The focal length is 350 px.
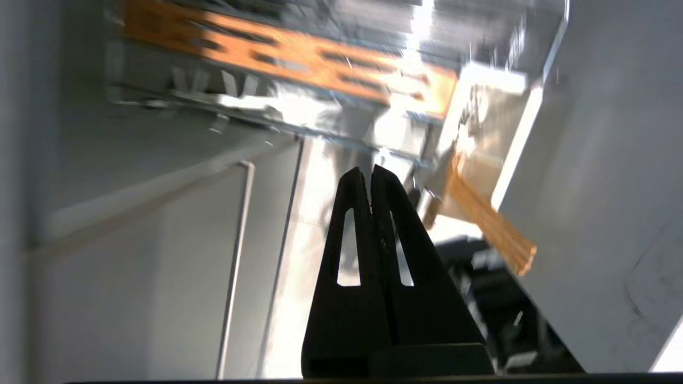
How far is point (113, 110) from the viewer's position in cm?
34.5

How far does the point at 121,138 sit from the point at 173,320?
0.207m

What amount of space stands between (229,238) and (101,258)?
0.224 metres

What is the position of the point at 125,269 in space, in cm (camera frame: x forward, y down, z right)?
(30.3, 6.3, -18.9)

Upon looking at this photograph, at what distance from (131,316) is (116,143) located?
16.5 centimetres

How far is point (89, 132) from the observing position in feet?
1.013

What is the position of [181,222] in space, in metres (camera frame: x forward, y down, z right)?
(0.383, 0.027, -0.175)

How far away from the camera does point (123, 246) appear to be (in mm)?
300

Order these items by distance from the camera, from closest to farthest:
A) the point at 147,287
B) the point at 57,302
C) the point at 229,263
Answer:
1. the point at 57,302
2. the point at 147,287
3. the point at 229,263

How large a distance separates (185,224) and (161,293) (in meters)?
0.076

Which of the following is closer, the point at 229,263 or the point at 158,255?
the point at 158,255

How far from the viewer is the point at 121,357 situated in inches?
12.61

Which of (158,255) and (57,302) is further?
(158,255)

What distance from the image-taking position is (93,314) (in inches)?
10.95

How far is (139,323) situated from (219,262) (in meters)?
0.151

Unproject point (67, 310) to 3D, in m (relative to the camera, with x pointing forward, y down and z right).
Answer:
(0.254, 0.084, -0.202)

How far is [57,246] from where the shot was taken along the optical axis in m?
0.237

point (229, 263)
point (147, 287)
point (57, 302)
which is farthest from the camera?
point (229, 263)

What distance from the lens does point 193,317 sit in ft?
1.431

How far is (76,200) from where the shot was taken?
10.19 inches

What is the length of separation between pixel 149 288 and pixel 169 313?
0.202 feet

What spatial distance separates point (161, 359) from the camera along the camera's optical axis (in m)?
0.385
